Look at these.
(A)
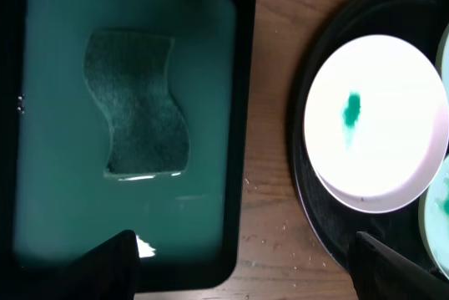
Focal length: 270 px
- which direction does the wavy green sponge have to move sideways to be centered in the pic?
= right
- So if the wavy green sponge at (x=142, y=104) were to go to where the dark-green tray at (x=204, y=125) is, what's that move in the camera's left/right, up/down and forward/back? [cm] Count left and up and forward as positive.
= (-5.2, -1.6, 1.9)
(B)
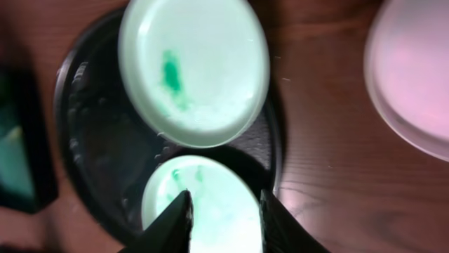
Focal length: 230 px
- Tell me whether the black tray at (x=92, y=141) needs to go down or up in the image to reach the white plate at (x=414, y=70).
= up
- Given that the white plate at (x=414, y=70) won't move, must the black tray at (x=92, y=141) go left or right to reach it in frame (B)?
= right
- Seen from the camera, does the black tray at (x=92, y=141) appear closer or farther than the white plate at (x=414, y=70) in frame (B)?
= farther
